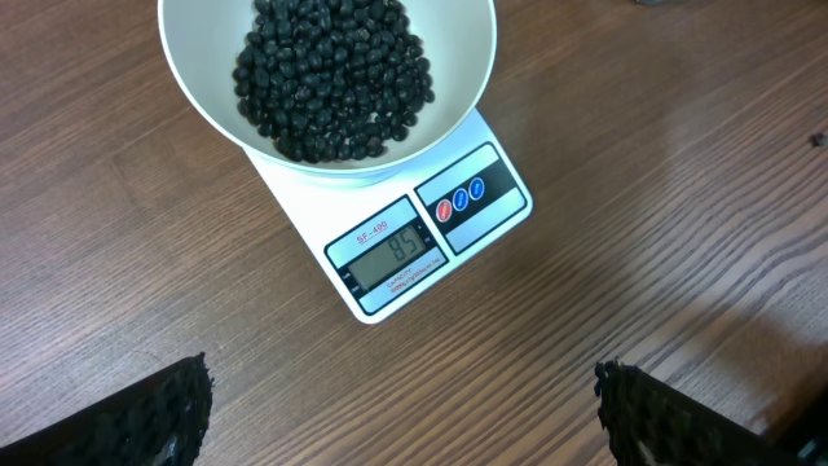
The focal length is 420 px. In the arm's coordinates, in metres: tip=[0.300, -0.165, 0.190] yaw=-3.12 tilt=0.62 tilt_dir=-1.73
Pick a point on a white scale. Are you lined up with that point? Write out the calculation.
White scale: at (392, 232)
Spot straight below the gripper: (377, 325)
Offset right in the picture ≈ 0.008 m
Offset up in the picture ≈ 0.063 m
Picture right, in the arm's axes = (cos(yaw), sin(yaw)) = (cos(-3.12), sin(-3.12)) = (-1.000, -0.022)
Picture up, in the arm's axes = (-sin(yaw), cos(yaw)) = (0.022, -1.000)
Move = offset right × picture right + offset up × picture up = 0.008 × (-1.000, -0.022) + 0.063 × (0.022, -1.000) = (-0.007, -0.063) m
New position = tip + move = (0.300, -0.165) + (-0.007, -0.063) = (0.293, -0.228) m
Distance to move = √((-0.007)² + (-0.063)²) = 0.063 m
Lined up (within 0.02 m)? 0.063 ≥ 0.02, so no
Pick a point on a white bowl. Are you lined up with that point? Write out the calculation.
White bowl: at (205, 26)
Spot straight below the gripper: (377, 325)
Offset right in the picture ≈ -0.101 m
Offset up in the picture ≈ 0.165 m
Picture right, in the arm's axes = (cos(yaw), sin(yaw)) = (cos(-3.12), sin(-3.12)) = (-1.000, -0.022)
Picture up, in the arm's axes = (-sin(yaw), cos(yaw)) = (0.022, -1.000)
Move = offset right × picture right + offset up × picture up = -0.101 × (-1.000, -0.022) + 0.165 × (0.022, -1.000) = (0.105, -0.163) m
New position = tip + move = (0.300, -0.165) + (0.105, -0.163) = (0.405, -0.328) m
Distance to move = √(0.105² + (-0.163)²) = 0.194 m
Lined up (within 0.02 m)? 0.194 ≥ 0.02, so no
